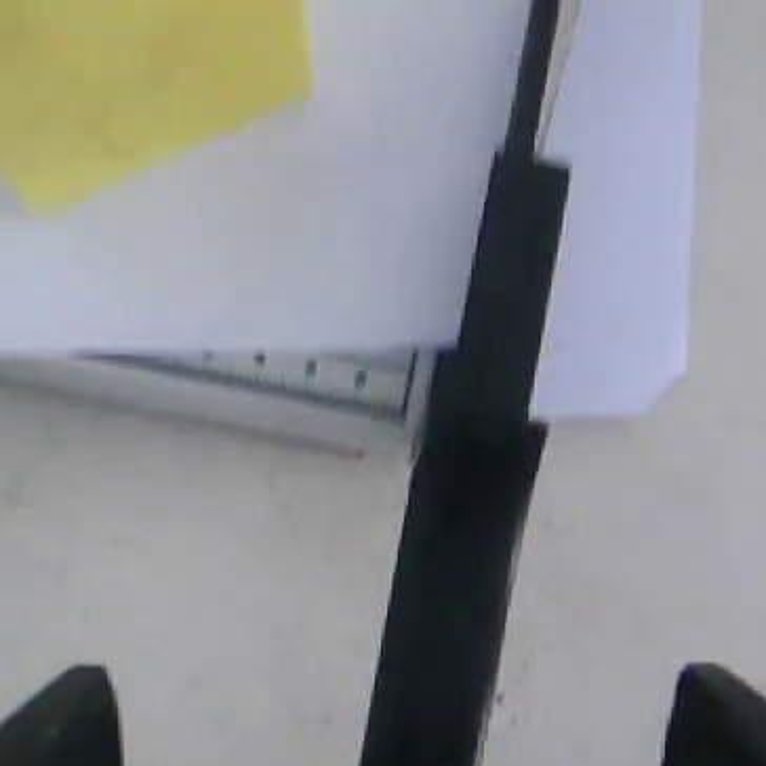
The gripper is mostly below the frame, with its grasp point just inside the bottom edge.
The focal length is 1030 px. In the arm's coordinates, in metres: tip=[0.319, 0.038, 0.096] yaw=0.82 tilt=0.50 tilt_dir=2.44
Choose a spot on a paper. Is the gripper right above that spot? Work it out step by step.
Paper: pixel (259, 234)
Where the gripper would land: (400, 676)
Gap right in the image ≈ -0.029 m
Gap up in the image ≈ 0.087 m
Image right, in the arm's axes = (cos(yaw), sin(yaw)) = (cos(0.82), sin(0.82)) = (0.682, 0.731)
Image up, in the arm's axes = (-sin(yaw), cos(yaw)) = (-0.731, 0.682)
Move = gap right × image right + gap up × image up = -0.029 × (0.682, 0.731) + 0.087 × (-0.731, 0.682) = (-0.083, 0.038) m
New position = tip + move = (0.319, 0.038) + (-0.083, 0.038) = (0.236, 0.076) m
Distance to move = √((-0.083)² + 0.038²) = 0.091 m
Lined up (within 0.02 m)? 0.091 ≥ 0.02, so no
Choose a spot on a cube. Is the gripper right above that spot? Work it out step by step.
Cube: pixel (99, 87)
Where the gripper would land: (400, 676)
Gap right in the image ≈ -0.053 m
Gap up in the image ≈ 0.104 m
Image right, in the arm's axes = (cos(yaw), sin(yaw)) = (cos(0.82), sin(0.82)) = (0.682, 0.731)
Image up, in the arm's axes = (-sin(yaw), cos(yaw)) = (-0.731, 0.682)
Move = gap right × image right + gap up × image up = -0.053 × (0.682, 0.731) + 0.104 × (-0.731, 0.682) = (-0.112, 0.032) m
New position = tip + move = (0.319, 0.038) + (-0.112, 0.032) = (0.207, 0.070) m
Distance to move = √((-0.112)² + 0.032²) = 0.116 m
Lined up (within 0.02 m)? 0.116 ≥ 0.02, so no
